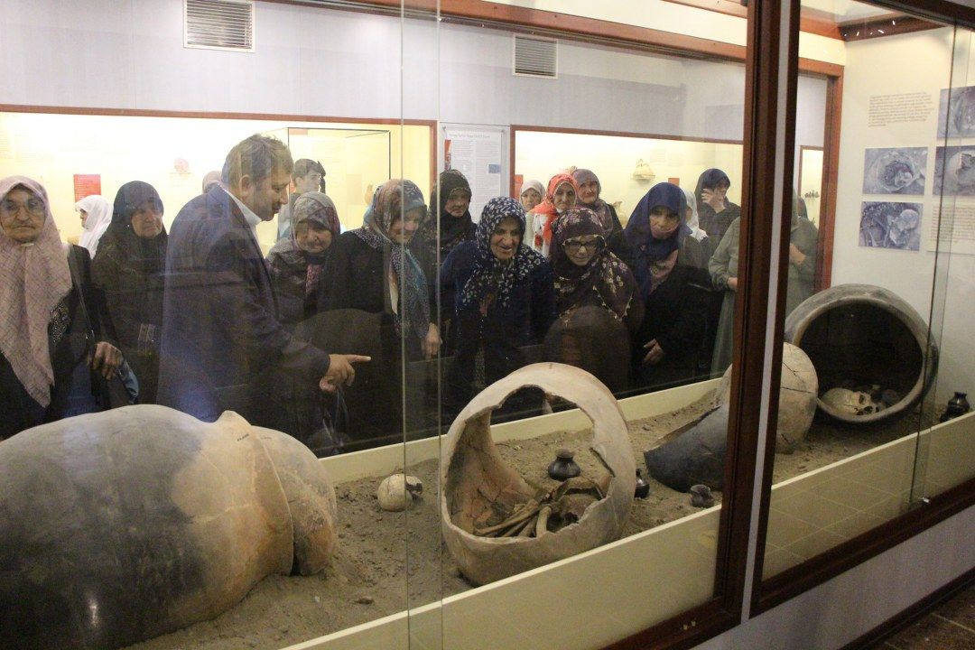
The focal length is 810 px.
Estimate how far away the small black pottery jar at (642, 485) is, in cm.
293.4
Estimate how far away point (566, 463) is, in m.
2.83
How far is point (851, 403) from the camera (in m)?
3.58
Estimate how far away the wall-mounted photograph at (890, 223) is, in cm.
342.0
